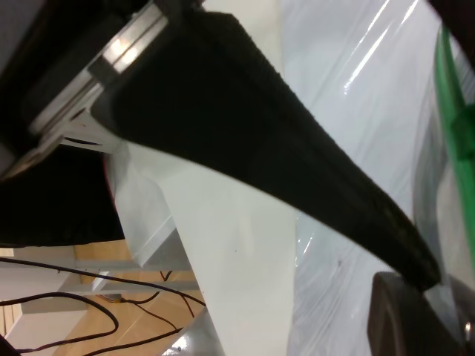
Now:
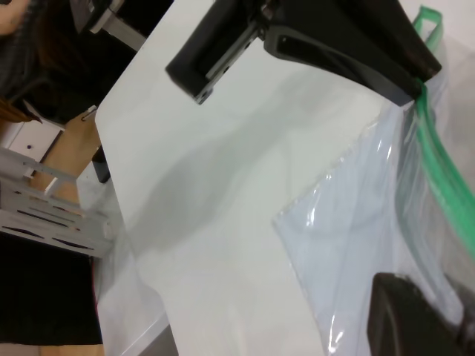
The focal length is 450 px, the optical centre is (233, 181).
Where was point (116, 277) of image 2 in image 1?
[129, 172]
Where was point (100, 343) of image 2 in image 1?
[123, 237]
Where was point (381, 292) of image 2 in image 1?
on the gripper
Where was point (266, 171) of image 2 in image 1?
[265, 23]
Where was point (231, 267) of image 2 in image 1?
hidden
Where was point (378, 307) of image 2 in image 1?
on the gripper
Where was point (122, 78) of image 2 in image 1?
out of view
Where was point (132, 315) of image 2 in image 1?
[149, 208]
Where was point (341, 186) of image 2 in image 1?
[362, 28]
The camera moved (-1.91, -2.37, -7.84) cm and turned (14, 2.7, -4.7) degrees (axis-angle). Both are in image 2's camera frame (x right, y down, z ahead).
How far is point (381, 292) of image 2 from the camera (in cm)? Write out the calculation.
Same point in image 1: it moves with the camera, so can't triangulate
Depth by eye ≈ 11.1 cm
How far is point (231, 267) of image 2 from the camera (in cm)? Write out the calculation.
Same point in image 1: hidden, so can't triangulate
Depth by eye ≈ 46.0 cm
